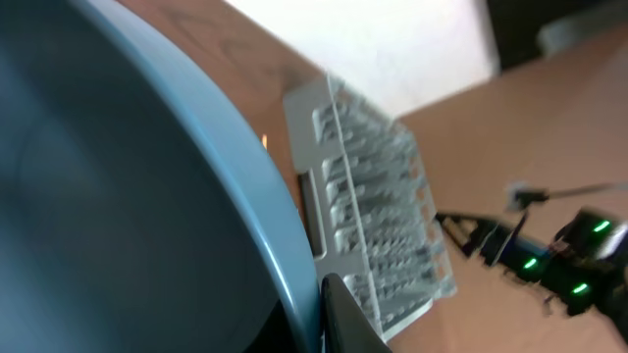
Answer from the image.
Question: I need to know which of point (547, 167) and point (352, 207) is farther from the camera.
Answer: Point (547, 167)

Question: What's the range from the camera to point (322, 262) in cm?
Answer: 51.0 cm

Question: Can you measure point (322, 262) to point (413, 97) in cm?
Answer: 74.7 cm

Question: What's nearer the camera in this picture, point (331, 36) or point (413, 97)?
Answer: Point (331, 36)

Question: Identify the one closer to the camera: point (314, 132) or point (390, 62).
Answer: Point (314, 132)

